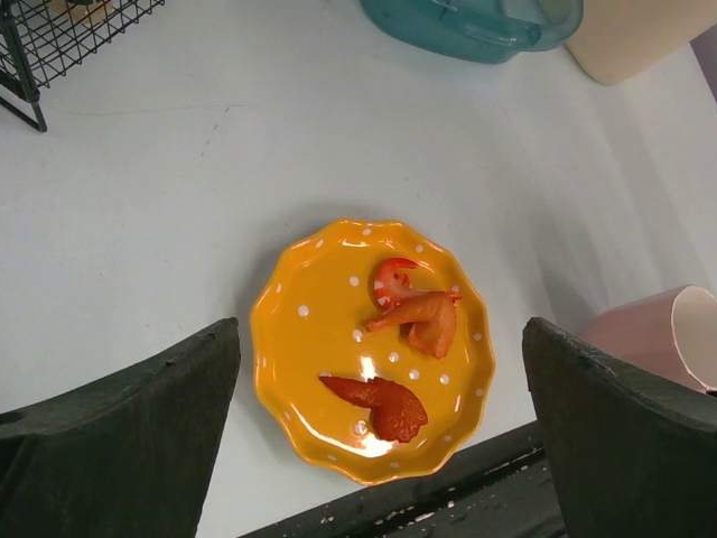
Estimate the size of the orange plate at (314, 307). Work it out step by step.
Real size ≈ 19.3 cm
Edge pixels: (348, 220), (392, 478)
Size in the image = √((392 − 348)² + (478 − 220)²) = 262 px
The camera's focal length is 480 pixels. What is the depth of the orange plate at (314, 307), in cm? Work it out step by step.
Distance from the camera = focal length × real size ÷ size in the image = 480 × 19.3 ÷ 262 = 35.4 cm
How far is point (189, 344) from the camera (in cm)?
11.7
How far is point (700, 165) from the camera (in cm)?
66.2
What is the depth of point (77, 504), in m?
0.071
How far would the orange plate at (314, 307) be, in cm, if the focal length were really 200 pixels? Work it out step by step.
Distance from the camera = focal length × real size ÷ size in the image = 200 × 19.3 ÷ 262 = 14.7 cm
